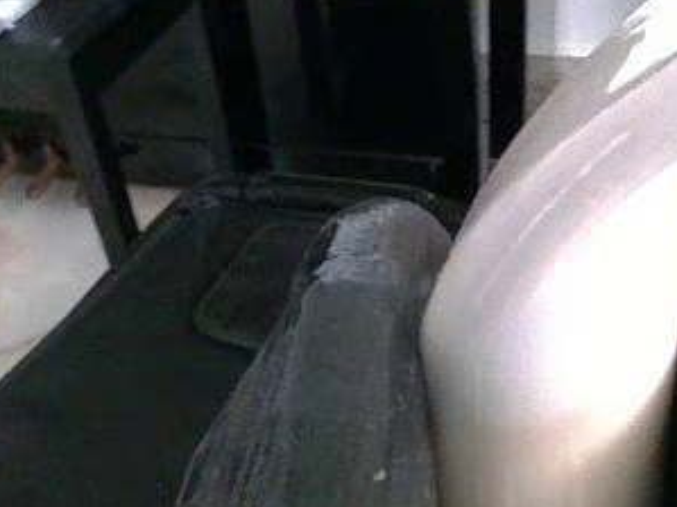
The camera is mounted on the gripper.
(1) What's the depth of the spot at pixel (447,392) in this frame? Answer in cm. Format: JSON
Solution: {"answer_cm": 6.6}
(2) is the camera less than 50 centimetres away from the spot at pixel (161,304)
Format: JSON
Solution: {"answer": false}
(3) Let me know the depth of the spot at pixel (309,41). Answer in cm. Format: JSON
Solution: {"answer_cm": 104.2}
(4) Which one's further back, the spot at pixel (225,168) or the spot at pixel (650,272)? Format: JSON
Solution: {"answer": "spot at pixel (225,168)"}
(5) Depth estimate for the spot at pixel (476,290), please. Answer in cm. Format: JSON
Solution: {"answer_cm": 6.3}
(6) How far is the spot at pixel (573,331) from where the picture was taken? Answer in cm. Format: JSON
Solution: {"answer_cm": 6.1}
